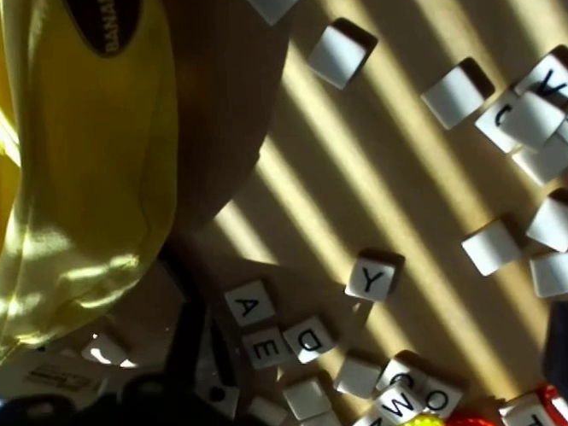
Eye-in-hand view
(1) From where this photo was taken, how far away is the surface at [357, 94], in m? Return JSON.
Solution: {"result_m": 0.265}
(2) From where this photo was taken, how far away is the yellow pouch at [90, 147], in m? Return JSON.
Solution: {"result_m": 0.236}
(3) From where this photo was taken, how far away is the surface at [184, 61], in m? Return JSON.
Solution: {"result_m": 0.270}
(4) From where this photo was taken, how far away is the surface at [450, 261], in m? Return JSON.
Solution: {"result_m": 0.281}
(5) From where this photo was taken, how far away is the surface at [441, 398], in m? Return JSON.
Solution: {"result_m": 0.296}
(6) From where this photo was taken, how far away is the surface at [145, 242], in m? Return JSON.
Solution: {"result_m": 0.261}
